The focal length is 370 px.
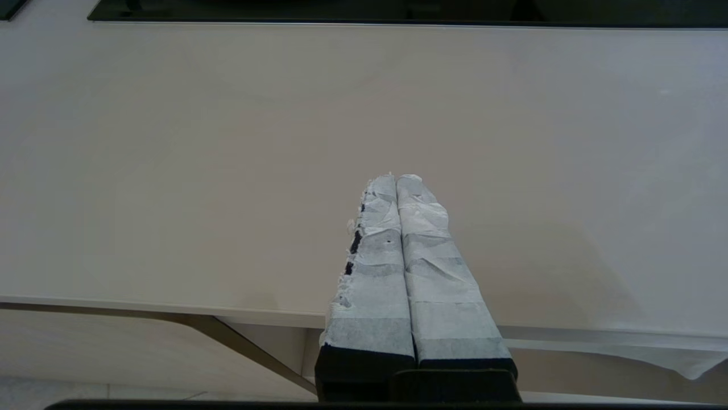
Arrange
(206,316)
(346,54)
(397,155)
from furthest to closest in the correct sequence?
(346,54) → (397,155) → (206,316)

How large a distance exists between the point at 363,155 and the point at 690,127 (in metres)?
0.248

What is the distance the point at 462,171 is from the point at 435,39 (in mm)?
158

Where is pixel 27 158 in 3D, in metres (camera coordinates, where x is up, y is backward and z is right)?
(0.039, -0.275, -0.254)

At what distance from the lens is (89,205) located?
250 mm

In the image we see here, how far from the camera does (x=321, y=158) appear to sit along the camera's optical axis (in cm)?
26.9

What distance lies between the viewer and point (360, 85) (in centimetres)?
31.3

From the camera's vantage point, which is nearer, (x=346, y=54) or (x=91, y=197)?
(x=91, y=197)

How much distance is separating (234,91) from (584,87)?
29.3 cm

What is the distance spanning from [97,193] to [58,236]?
0.036 metres

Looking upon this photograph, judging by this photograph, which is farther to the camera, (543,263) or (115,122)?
(115,122)

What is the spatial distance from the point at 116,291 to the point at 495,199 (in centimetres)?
24.1

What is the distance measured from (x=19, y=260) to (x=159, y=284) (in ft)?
0.313

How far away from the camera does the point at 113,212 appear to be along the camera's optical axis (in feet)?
0.809

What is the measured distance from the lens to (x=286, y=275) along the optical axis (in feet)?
0.716

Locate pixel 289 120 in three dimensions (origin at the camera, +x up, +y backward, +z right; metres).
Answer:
(0.071, -0.292, -0.060)

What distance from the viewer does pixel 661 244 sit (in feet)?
0.734

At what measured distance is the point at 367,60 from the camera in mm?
330

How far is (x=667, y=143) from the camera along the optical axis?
26.9cm

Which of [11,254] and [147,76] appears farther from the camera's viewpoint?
[147,76]

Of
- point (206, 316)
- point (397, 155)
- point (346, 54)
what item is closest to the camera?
point (206, 316)

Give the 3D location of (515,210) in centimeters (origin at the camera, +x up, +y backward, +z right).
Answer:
(0.0, -24.1, 9.8)

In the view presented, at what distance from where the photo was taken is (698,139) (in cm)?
26.9
